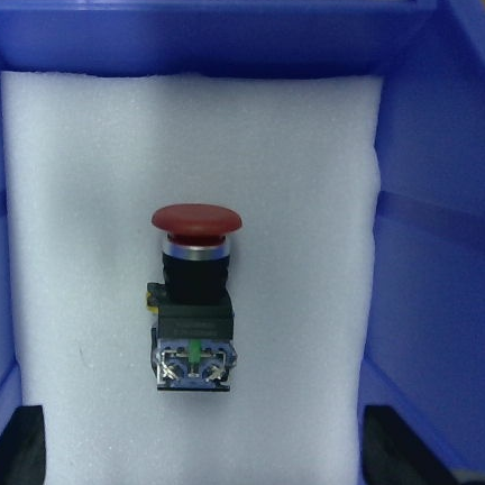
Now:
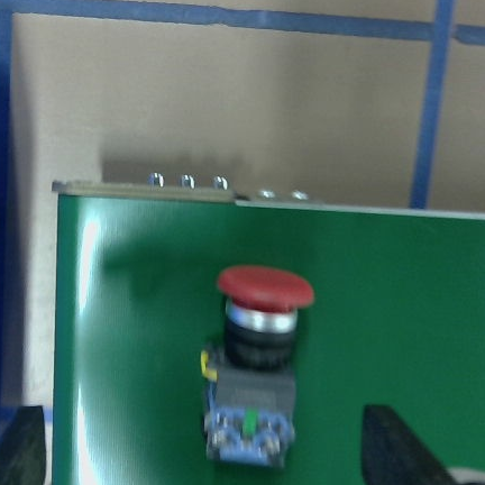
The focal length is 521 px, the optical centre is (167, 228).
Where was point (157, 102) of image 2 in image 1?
out of view
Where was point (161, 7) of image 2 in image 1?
out of view
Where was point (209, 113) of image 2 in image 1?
out of view
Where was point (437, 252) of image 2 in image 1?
out of view
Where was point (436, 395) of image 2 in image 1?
out of view
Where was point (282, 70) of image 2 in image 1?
out of view
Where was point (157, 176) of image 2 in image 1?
out of view
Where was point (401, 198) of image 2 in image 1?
out of view
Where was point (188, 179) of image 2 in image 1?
out of view
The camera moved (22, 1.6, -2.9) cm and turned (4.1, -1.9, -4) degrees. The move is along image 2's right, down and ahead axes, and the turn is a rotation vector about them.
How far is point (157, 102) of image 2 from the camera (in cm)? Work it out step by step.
Match in image 1: out of view, so can't triangulate
Depth by eye ≈ 29.1 cm
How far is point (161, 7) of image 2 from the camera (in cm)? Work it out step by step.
Match in image 1: out of view, so can't triangulate
Depth by eye ≈ 28.4 cm
